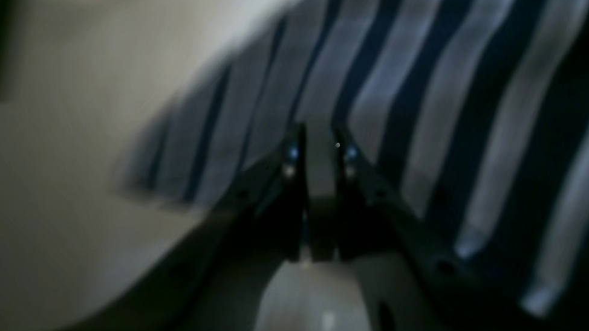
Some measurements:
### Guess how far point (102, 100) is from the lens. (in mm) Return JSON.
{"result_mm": 257}

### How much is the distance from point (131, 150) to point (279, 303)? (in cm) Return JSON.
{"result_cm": 14.8}

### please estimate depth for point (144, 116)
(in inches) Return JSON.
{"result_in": 9.1}

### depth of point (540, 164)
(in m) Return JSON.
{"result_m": 0.116}

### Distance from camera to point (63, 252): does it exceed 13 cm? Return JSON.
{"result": true}

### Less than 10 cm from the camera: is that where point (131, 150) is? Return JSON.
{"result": false}

